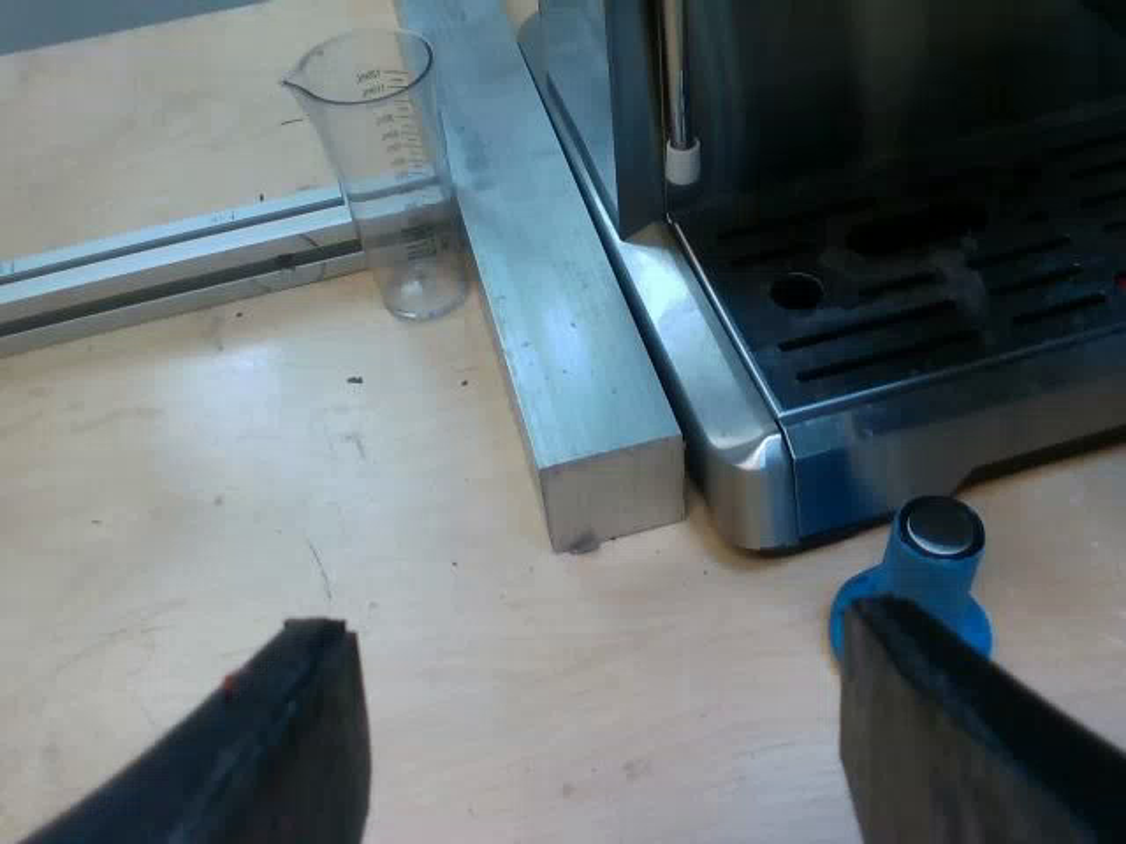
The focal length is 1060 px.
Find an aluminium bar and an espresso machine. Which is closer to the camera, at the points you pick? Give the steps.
Aluminium bar: at (556, 334), depth ≈ 39.7 cm
Espresso machine: at (827, 405), depth ≈ 35.7 cm
Compare the depths: 35.7 < 39.7
Closer to the camera: espresso machine
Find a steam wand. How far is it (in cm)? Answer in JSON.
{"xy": [676, 106], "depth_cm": 38.3}
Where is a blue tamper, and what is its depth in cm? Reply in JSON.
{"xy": [921, 567], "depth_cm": 30.3}
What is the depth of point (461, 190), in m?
0.460
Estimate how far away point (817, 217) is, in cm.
41.7
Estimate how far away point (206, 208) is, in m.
0.554
